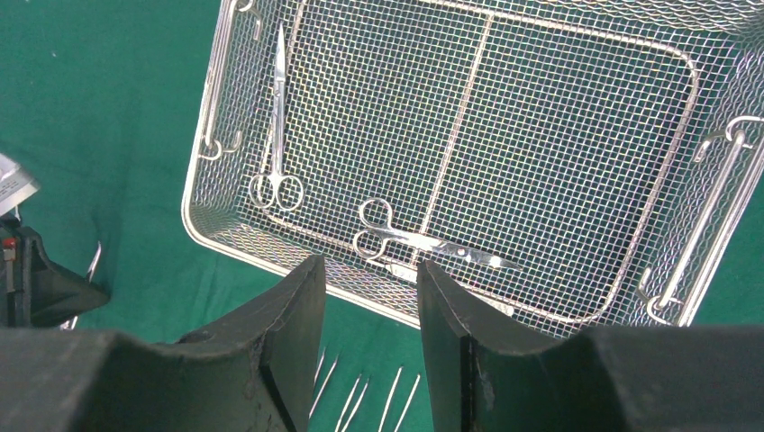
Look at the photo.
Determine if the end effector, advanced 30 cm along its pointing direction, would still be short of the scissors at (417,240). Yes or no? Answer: No
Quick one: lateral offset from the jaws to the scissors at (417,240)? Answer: From here, 3.7 cm right.
